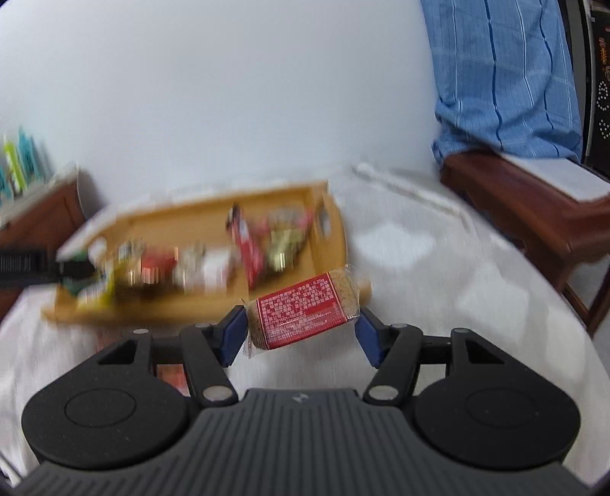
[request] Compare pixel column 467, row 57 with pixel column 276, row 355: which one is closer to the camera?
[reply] Pixel column 276, row 355.
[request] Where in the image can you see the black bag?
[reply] Can't see any black bag.
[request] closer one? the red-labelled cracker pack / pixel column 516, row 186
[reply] The red-labelled cracker pack.
